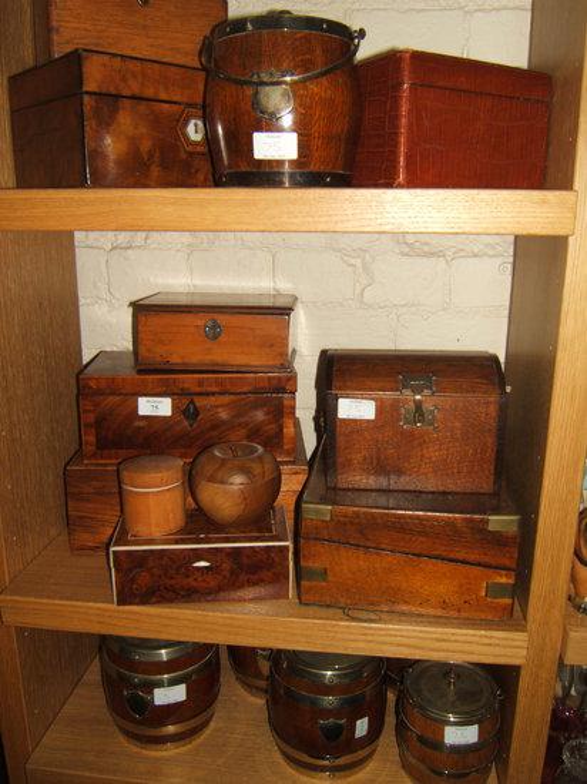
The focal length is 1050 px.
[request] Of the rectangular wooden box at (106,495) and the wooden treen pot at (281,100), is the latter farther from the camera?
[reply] No.
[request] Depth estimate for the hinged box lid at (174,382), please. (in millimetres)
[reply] About 1358 millimetres.
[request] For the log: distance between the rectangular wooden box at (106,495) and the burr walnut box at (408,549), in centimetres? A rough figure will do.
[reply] About 41 centimetres.
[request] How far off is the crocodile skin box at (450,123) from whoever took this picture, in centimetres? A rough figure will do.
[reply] About 121 centimetres.
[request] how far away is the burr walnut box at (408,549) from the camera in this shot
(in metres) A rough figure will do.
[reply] About 1.25 metres.
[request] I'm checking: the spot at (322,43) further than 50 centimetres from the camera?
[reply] Yes.
